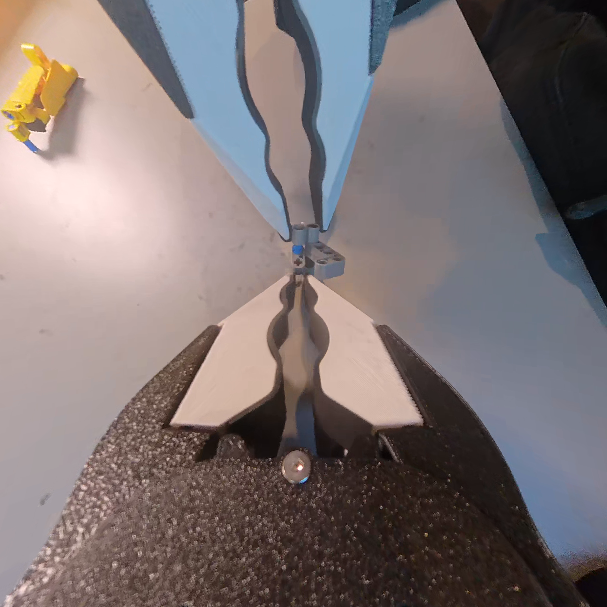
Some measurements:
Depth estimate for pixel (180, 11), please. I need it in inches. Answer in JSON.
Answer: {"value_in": 2.9}
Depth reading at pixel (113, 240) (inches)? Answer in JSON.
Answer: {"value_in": 6.4}
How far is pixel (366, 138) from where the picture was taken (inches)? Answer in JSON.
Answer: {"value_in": 7.1}
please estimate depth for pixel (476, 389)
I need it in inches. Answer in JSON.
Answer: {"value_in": 5.5}
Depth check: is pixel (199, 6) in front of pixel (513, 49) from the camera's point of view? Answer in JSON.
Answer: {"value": true}
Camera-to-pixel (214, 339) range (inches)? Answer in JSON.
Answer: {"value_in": 3.5}
